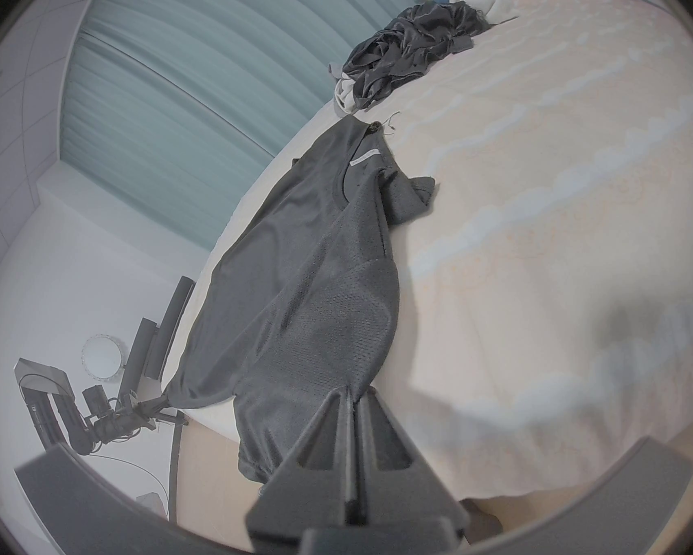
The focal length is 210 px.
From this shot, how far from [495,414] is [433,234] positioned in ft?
0.30

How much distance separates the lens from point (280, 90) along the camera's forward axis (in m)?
1.15

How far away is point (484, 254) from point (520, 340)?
41 mm

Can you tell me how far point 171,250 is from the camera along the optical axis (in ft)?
6.74

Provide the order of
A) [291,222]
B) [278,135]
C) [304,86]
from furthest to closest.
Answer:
[278,135]
[304,86]
[291,222]

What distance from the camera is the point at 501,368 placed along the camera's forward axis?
6.3 centimetres

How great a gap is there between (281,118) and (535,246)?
180.7 centimetres

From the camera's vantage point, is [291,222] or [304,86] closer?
[291,222]

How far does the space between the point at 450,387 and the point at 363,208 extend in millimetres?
103

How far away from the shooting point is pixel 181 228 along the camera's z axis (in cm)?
208.7

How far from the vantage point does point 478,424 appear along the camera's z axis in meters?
0.06

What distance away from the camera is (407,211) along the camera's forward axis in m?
0.12

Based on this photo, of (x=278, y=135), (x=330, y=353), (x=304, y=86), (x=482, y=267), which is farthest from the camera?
(x=278, y=135)

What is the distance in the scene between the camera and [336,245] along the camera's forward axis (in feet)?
0.45

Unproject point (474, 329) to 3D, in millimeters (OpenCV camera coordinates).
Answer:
(52, 21, 77)

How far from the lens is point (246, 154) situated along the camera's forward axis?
1523 mm

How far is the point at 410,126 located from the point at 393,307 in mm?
198

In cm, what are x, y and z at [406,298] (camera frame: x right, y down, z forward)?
(3.1, 1.1, 10.5)

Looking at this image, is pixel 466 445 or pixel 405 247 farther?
pixel 405 247

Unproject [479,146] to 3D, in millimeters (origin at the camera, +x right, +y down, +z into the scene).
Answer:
(89, -88, 112)

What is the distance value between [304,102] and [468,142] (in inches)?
64.83

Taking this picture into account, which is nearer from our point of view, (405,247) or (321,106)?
(405,247)

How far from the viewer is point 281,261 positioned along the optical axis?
0.23 metres
